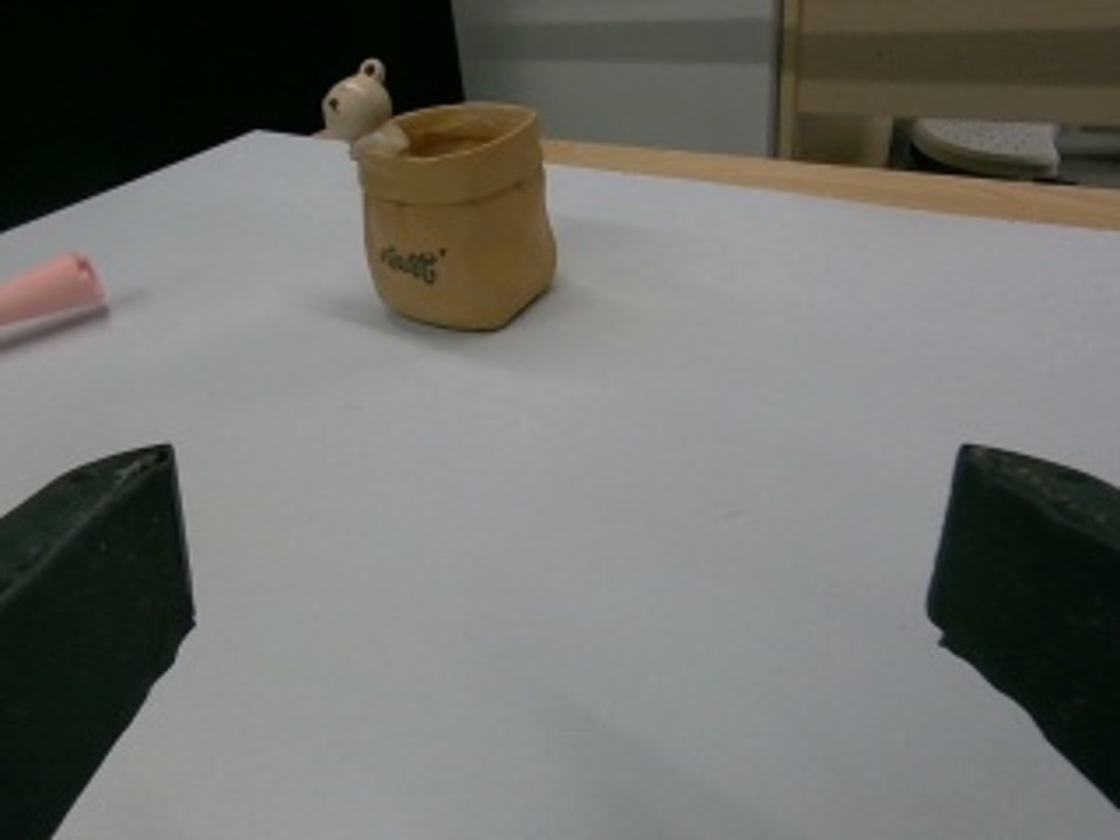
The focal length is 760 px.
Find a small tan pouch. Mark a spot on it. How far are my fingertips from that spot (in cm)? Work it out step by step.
Where the fingertips would meet: at (548, 463), depth ≈ 11.2 cm
Small tan pouch: at (453, 215), depth ≈ 29.5 cm
Forward = object depth − fingertip depth = 29.5 − 11.2 = 18.3 cm
Right of the fingertips ≈ -2.2 cm
Down from the fingertips ≈ -8.5 cm
Distance = √(forward² + right² + down²) = √(18.3² + (-2.2)² + (-8.5)²) = 20.3 cm
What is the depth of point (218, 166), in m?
0.623
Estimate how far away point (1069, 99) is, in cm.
114.6
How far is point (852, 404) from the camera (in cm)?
24.8
